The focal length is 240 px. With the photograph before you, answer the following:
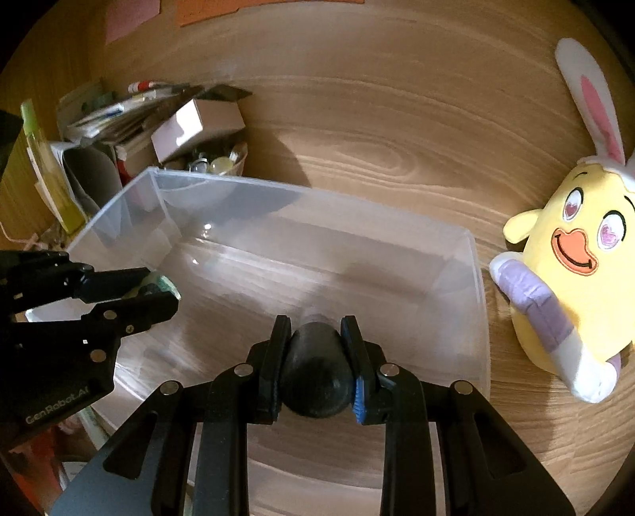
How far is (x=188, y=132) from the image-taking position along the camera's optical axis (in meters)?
0.177

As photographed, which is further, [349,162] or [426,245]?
[349,162]

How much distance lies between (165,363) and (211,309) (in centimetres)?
5.7

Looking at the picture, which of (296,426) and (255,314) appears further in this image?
(255,314)

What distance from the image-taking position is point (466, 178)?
7.68 inches

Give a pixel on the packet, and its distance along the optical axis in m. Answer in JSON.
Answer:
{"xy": [161, 283], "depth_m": 0.127}

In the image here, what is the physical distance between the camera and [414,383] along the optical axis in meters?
0.067

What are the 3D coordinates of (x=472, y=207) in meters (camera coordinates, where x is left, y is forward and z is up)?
(-0.167, 0.213, 0.059)

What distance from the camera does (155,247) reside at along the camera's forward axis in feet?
0.647

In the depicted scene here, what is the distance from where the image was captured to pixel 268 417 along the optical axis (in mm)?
62

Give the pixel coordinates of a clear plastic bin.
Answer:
[318, 195]

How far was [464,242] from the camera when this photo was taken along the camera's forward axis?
0.132 m

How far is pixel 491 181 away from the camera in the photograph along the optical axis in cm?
18.3

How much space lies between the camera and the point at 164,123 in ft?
0.579

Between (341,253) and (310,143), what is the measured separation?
13.1 centimetres

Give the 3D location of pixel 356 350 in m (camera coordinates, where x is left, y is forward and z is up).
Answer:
(-0.016, 0.086, -0.032)

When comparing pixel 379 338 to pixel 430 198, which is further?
pixel 430 198

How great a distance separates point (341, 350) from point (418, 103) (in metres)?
0.204

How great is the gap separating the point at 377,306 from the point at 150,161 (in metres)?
0.274
